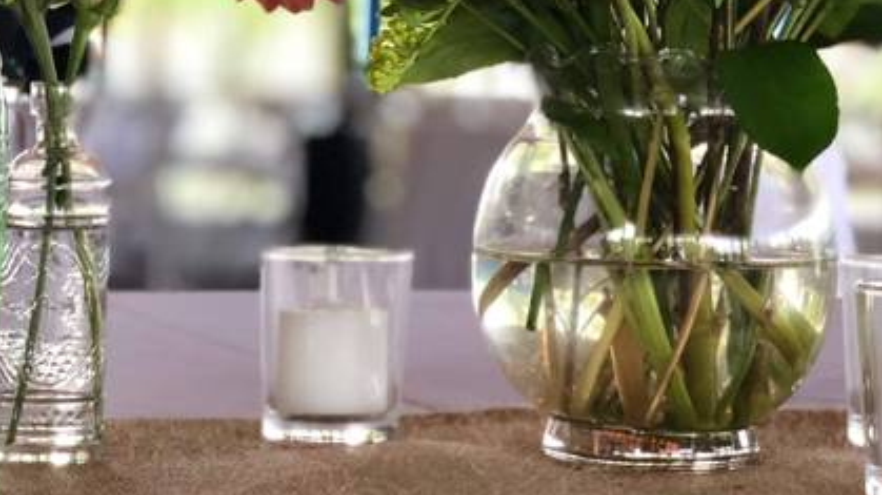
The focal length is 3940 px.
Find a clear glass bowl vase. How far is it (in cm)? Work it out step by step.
Position in the image: (649, 270)
Endpoints: (603, 55), (695, 468)
Apparent size = √((695 − 603)² + (468 − 55)²) = 423 px
True size ≈ 13.1 cm
Depth = focal length × true size / apparent size = 3940 × 13.1 / 423 = 122.0 cm
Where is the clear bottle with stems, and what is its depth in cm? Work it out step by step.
Position in the image: (53, 291)
Endpoints: (49, 464), (57, 81)
Apparent size = √((57 − 49)² + (464 − 81)²) = 383 px
True size ≈ 12.0 cm
Depth = focal length × true size / apparent size = 3940 × 12.0 / 383 = 123.4 cm
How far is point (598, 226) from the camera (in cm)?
122.2
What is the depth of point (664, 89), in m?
1.212
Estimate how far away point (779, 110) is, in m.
1.160
